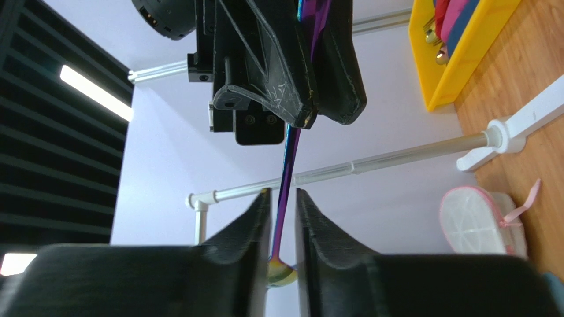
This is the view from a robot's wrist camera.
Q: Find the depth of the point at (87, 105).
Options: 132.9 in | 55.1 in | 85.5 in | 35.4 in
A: 132.9 in
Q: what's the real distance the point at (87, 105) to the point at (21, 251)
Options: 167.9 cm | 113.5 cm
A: 167.9 cm
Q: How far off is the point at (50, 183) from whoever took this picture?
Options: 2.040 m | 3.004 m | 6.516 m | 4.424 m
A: 3.004 m
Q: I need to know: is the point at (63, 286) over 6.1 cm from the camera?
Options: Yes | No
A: No
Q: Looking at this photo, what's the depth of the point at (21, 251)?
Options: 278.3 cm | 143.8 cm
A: 278.3 cm
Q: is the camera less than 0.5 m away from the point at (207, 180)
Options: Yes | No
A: No
